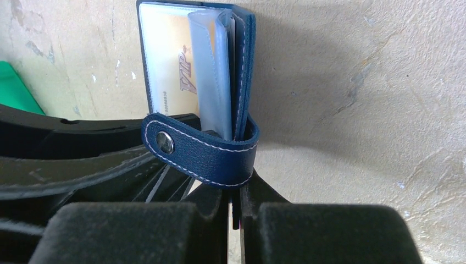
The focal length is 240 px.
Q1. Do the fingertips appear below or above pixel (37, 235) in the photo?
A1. In the photo, the fingertips are above pixel (37, 235).

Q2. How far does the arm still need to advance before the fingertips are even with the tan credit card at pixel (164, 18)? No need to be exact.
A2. 8 cm in the pointing direction.

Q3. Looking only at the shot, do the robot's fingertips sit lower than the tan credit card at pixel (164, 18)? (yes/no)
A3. Yes.

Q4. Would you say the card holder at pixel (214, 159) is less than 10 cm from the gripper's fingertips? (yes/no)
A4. Yes.

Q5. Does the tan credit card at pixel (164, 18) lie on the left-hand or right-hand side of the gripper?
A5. It's left for the tan credit card at pixel (164, 18).

